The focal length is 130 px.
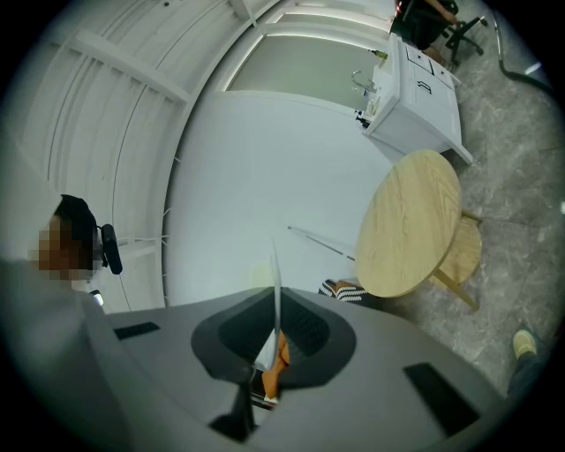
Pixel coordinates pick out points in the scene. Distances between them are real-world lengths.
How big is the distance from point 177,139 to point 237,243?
4.423 ft

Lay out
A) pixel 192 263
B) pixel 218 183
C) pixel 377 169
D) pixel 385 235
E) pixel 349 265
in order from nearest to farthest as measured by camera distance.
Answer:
1. pixel 385 235
2. pixel 377 169
3. pixel 349 265
4. pixel 218 183
5. pixel 192 263

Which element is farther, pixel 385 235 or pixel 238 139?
pixel 238 139

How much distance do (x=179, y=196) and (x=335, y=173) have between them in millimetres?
1674

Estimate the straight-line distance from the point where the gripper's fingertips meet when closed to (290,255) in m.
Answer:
1.081

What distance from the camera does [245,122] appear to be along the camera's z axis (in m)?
1.055

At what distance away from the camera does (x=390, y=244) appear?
1.283 ft

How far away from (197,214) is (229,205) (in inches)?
17.82

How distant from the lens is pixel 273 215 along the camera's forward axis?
1.140 m

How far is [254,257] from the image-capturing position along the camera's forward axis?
49.09 inches

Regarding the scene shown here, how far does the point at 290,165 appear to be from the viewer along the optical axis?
3.415ft

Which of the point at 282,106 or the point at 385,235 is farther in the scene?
the point at 282,106

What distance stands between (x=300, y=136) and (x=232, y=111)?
0.764 meters

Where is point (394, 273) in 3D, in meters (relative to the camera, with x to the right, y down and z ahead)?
(0.337, 0.144, 0.322)

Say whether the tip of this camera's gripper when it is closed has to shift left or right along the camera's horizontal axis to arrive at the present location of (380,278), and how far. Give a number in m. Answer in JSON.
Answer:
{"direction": "right", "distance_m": 0.339}

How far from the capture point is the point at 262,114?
101.1 cm

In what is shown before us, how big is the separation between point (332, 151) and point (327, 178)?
22.6 centimetres

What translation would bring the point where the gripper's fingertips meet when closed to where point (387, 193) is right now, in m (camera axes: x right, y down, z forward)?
(0.480, -0.193, 0.395)

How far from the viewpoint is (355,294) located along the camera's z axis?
2.776 ft

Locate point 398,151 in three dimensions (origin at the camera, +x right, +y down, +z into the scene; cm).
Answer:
(95.9, -60.6, 81.5)

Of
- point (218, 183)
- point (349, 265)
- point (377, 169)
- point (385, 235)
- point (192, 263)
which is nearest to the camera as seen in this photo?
point (385, 235)

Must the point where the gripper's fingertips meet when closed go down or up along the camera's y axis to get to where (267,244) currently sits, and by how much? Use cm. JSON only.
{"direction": "down", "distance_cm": 12.6}

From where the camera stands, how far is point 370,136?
85.1 centimetres

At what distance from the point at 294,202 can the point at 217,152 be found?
2.998 ft

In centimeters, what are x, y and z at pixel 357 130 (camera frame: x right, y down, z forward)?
(60.8, -76.6, 87.1)

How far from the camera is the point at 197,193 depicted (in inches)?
50.82

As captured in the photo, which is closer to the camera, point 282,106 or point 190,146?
point 282,106
